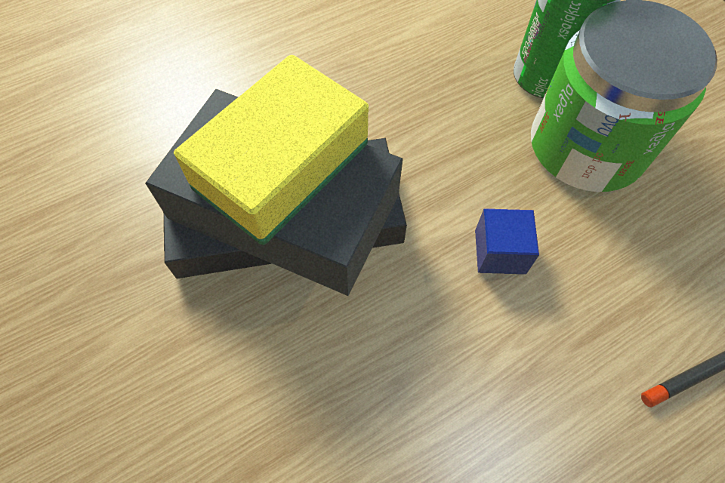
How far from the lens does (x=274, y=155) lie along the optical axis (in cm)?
28.8

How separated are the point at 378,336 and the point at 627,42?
0.236 m

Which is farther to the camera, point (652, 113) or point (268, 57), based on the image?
point (268, 57)

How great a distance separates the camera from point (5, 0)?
0.493m

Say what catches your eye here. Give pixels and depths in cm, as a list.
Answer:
- cube [506, 241]: 35.2 cm

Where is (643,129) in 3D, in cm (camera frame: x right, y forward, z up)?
(17.0, 33.6, 6.8)

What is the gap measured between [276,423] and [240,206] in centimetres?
13.8

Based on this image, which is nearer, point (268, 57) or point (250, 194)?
point (250, 194)

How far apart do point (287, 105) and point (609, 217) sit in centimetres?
24.4

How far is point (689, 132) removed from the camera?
0.432 m

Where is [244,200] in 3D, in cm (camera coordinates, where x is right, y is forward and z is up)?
(-5.9, 27.6, 2.0)

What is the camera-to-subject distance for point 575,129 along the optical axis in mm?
361

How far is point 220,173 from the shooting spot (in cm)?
28.3

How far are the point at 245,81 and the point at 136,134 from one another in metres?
0.096

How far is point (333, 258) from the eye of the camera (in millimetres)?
303

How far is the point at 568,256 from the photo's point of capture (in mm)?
384

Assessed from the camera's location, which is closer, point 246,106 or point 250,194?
point 250,194

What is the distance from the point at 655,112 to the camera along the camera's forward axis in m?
0.330
